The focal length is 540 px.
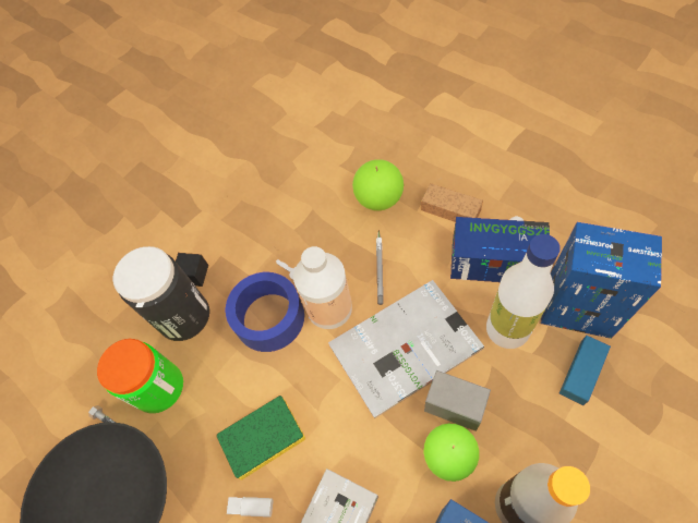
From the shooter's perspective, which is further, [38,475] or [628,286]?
[38,475]

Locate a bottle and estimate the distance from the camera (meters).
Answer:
[542,495], 0.485 meters

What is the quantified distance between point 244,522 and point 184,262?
37.2 centimetres

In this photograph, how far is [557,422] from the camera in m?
0.693

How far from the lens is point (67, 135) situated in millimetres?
1014

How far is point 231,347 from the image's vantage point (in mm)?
784

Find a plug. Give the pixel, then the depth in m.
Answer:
[250,507], 0.668 m

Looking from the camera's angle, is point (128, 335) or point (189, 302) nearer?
point (189, 302)

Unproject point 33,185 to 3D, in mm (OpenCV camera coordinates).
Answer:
(-560, -135, 964)

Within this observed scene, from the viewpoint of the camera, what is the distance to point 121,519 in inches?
26.95

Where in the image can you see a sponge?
(260,437)

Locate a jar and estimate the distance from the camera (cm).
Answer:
[140, 376], 65.9 cm

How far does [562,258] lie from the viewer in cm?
68.7

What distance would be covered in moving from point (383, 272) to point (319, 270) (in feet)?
0.583

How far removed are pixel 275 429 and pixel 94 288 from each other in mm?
384

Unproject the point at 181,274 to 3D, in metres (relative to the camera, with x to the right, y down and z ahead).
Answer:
(-0.219, 0.016, 0.709)

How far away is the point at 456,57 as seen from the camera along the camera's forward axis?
101.3 cm

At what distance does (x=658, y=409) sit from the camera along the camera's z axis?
27.12 inches

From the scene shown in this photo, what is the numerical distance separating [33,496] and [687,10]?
1.318m

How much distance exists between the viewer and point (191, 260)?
0.815 m

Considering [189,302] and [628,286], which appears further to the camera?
[189,302]
